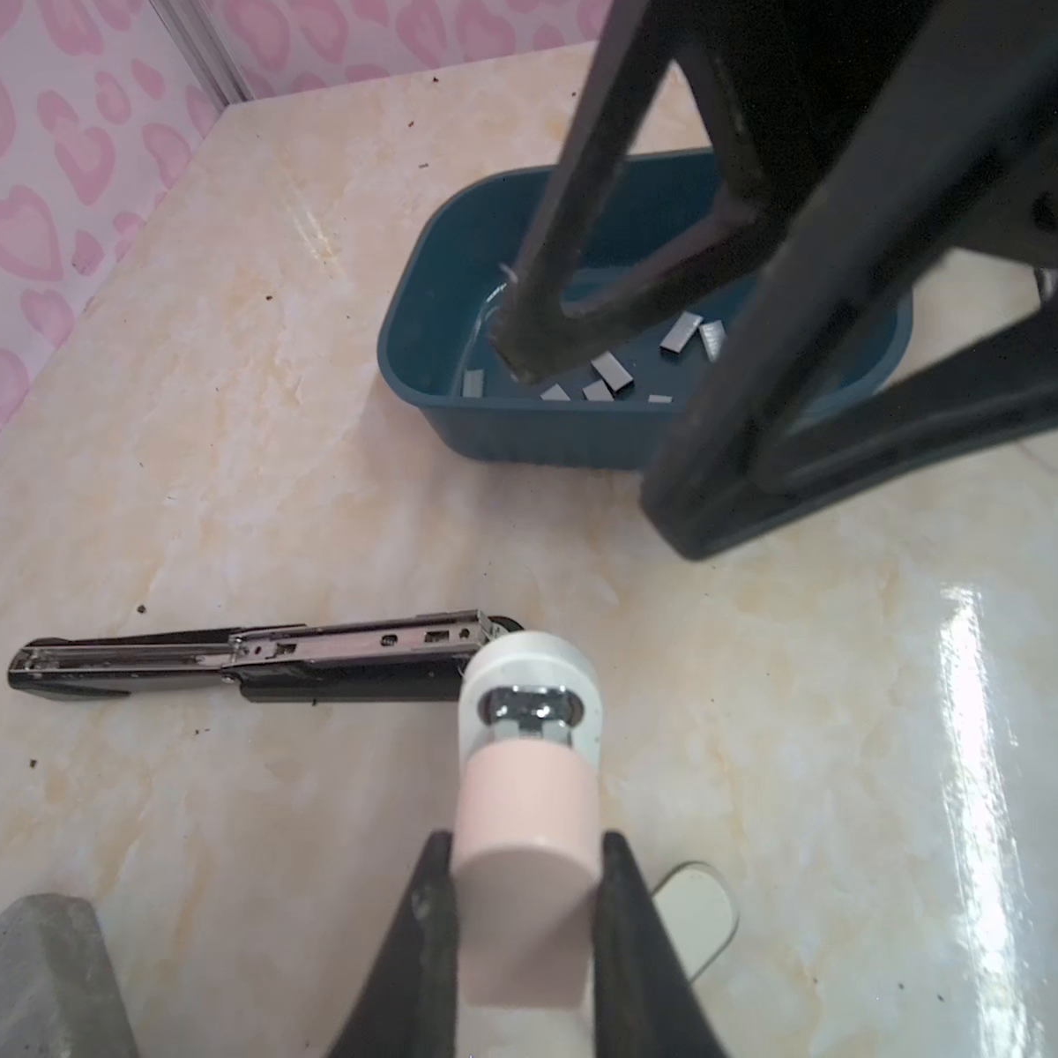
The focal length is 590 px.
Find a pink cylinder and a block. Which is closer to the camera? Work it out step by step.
Pink cylinder: pixel (524, 843), depth: about 7.8 cm
Block: pixel (25, 994), depth: about 23.4 cm
Comparison: 7.8 < 23.4
Closer: pink cylinder
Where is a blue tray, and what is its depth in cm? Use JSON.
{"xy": [435, 332], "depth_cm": 35.1}
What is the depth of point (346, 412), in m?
0.389
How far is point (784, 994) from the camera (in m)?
0.203
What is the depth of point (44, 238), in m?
0.535
